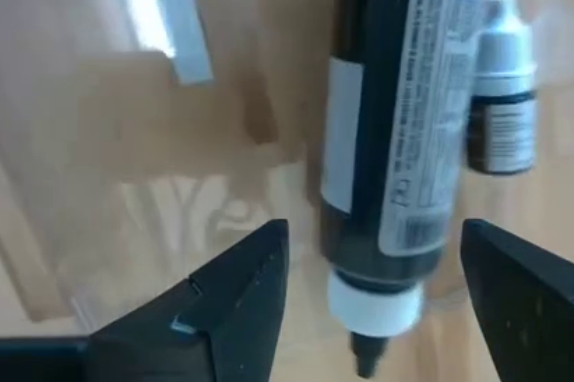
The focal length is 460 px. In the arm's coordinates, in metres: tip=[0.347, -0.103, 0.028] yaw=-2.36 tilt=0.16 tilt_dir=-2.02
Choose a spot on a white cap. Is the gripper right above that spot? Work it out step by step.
White cap: at (374, 314)
Going straight down, the gripper lands at: (387, 244)
Offset right in the image ≈ -0.002 m
Offset up in the image ≈ -0.022 m
Image right, in the arm's axes = (cos(yaw), sin(yaw)) = (cos(-2.36), sin(-2.36)) = (-0.710, -0.704)
Image up, in the arm's axes = (-sin(yaw), cos(yaw)) = (0.704, -0.710)
Move = offset right · image right + offset up · image up = -0.002 · (-0.710, -0.704) + (-0.022) · (0.704, -0.710) = (-0.014, 0.017) m
Goal = tip + move = (0.347, -0.103) + (-0.014, 0.017) = (0.333, -0.086) m
Length of the move = √((-0.014)² + 0.017²) = 0.022 m
Lined up (within 0.02 m)? 0.022 ≥ 0.02, so no
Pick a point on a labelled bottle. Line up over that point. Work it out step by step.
Labelled bottle: at (408, 0)
Going straight down, the gripper lands at: (387, 244)
Offset right in the image ≈ 0.002 m
Offset up in the image ≈ 0.054 m
Image right, in the arm's axes = (cos(yaw), sin(yaw)) = (cos(-2.36), sin(-2.36)) = (-0.710, -0.704)
Image up, in the arm's axes = (-sin(yaw), cos(yaw)) = (0.704, -0.710)
Move = offset right · image right + offset up · image up = 0.002 · (-0.710, -0.704) + 0.054 · (0.704, -0.710) = (0.037, -0.040) m
Goal = tip + move = (0.347, -0.103) + (0.037, -0.040) = (0.384, -0.143) m
Length of the move = √(0.037² + (-0.040)²) = 0.054 m
Lined up to begin with (within 0.02 m)? 0.054 ≥ 0.02, so no
